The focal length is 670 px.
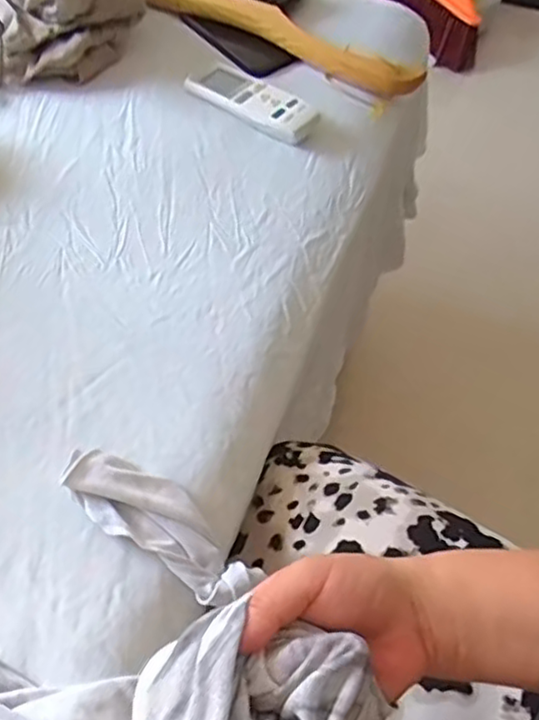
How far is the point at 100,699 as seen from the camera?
1.269ft

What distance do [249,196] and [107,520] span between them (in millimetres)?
371

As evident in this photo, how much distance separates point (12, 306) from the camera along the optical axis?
58.1 centimetres

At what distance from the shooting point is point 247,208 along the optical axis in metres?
0.680

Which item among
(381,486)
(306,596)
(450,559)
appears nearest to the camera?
(306,596)

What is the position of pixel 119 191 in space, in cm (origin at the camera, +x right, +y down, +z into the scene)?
(-15.2, -16.6, 67.9)

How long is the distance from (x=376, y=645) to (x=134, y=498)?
0.699 ft

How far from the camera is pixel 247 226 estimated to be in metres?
0.664

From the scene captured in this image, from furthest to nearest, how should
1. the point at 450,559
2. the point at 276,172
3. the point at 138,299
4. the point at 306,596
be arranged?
the point at 276,172 > the point at 138,299 > the point at 450,559 > the point at 306,596

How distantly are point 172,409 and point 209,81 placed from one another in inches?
16.95

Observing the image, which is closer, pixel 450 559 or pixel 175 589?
pixel 450 559

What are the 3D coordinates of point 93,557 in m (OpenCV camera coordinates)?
(-0.126, 0.141, 0.453)

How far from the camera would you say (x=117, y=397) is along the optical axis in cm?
53.6

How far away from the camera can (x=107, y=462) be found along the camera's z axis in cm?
47.8

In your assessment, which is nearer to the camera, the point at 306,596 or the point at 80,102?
the point at 306,596

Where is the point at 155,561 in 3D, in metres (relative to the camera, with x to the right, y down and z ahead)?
(-0.082, 0.144, 0.457)

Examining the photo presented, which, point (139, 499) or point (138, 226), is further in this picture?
point (138, 226)

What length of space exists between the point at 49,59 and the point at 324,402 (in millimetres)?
509

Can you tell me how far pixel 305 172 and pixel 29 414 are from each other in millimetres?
381

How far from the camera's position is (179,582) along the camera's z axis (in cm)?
45.6

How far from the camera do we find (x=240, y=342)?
57.6cm

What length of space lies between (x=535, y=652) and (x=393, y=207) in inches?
29.83

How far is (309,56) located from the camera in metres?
0.822
